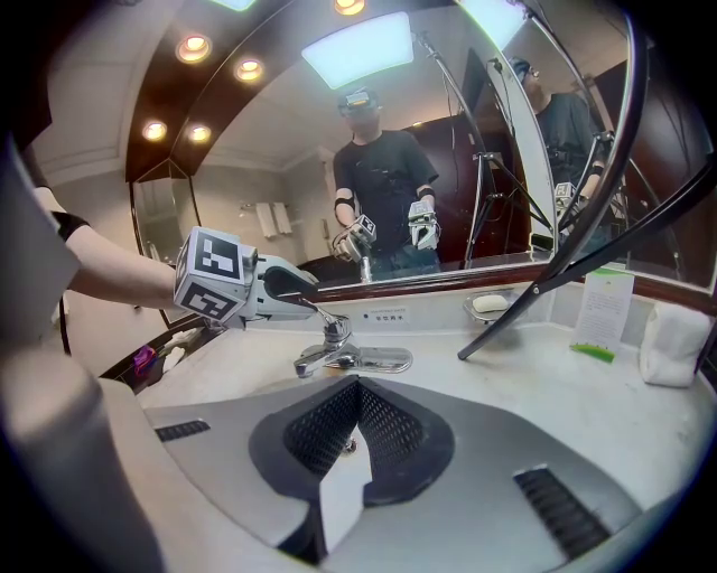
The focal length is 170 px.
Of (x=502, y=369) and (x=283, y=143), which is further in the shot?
(x=283, y=143)

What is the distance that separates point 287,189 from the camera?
1.784 metres

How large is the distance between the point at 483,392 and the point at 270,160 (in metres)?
2.386

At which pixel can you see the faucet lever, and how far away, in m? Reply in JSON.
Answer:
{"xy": [329, 320], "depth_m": 0.307}

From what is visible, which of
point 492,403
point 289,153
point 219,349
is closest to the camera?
point 492,403

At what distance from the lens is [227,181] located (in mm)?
1179

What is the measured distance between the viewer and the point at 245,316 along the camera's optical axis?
18.7cm

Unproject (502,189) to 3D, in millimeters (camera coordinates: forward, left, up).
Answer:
(1055, -1198, 848)

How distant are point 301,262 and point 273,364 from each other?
1.739 metres

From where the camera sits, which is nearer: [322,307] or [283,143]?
[322,307]

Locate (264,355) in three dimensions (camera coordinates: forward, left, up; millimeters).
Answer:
(442, 280, -192)

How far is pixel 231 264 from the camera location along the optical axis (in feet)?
0.523

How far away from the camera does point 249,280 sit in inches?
7.45

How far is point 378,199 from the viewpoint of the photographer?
0.796 metres

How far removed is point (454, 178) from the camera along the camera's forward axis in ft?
3.389

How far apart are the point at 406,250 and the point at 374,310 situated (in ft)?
1.853

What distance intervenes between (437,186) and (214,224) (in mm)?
1796

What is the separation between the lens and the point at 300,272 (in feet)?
0.951
